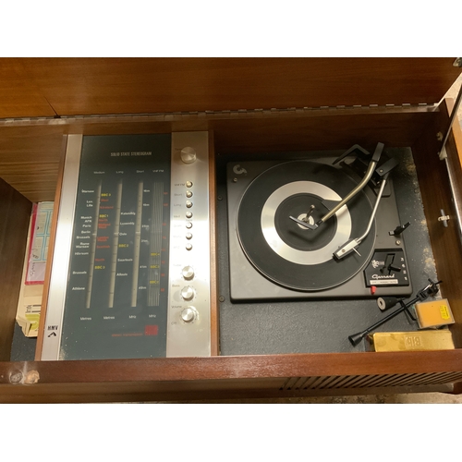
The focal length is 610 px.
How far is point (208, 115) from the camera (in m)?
1.19
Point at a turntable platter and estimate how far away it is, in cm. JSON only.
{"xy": [296, 240], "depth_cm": 120.0}
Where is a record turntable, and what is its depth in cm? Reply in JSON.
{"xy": [315, 228], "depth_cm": 120.2}
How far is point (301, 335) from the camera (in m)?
1.16
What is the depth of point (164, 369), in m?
0.95
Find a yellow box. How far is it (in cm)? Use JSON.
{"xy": [411, 341], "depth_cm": 108.6}
